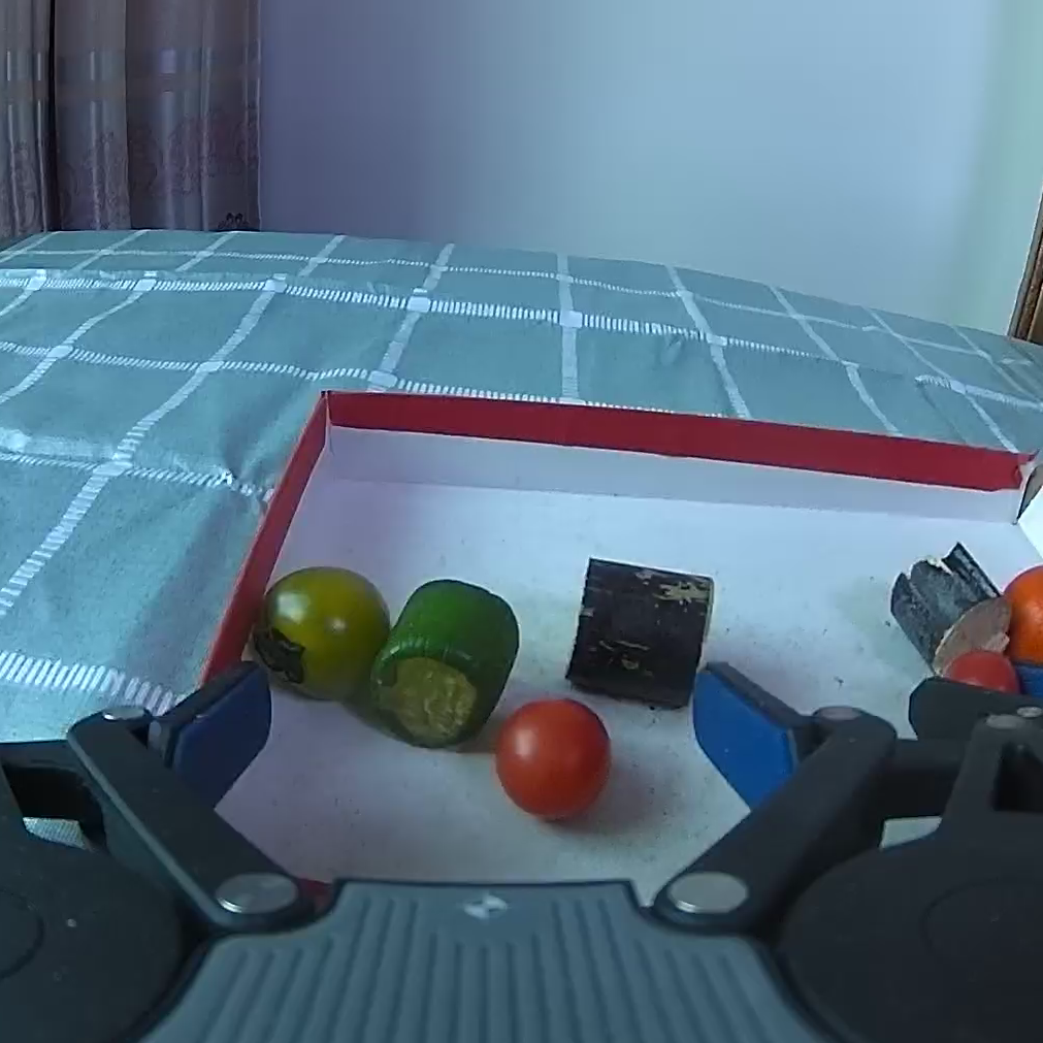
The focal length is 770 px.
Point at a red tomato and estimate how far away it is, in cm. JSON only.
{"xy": [554, 743], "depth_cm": 16.2}
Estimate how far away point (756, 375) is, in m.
0.424
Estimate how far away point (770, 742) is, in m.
0.107
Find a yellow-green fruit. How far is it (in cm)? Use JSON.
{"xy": [325, 622], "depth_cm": 18.0}
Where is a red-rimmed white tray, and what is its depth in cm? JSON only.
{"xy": [502, 496], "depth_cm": 28.4}
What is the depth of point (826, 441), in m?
0.286
